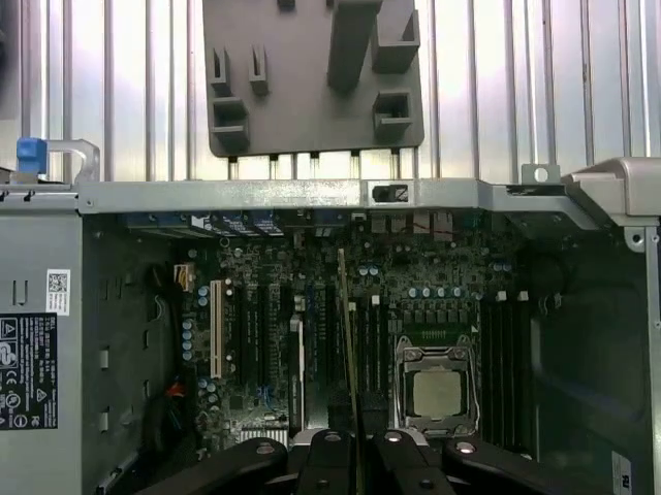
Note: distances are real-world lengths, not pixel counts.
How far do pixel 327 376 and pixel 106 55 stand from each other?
37.7 cm

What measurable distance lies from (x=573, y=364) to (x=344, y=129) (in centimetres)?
28.5

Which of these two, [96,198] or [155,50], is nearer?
[96,198]

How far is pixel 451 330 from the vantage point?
37.8cm

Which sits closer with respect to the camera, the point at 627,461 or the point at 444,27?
the point at 627,461

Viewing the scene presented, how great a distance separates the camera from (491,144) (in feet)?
1.33

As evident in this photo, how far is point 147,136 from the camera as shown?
395mm

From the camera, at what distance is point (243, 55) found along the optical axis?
1.286 feet

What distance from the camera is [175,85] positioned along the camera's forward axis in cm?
39.8

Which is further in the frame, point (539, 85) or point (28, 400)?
point (539, 85)

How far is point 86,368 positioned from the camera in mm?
230

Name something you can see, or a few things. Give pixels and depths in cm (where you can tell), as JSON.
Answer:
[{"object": "stick", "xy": [347, 340]}, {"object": "socket", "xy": [437, 391], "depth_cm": 36.9}]

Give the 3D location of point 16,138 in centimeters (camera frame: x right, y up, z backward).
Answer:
(-30.3, 11.0, -39.0)

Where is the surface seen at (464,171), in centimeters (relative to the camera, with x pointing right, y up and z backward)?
(13.3, 8.0, -40.4)

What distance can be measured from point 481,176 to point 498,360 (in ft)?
0.58

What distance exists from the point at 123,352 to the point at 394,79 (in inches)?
13.21

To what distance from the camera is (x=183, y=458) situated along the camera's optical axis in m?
0.31

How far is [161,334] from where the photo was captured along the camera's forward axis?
344 millimetres
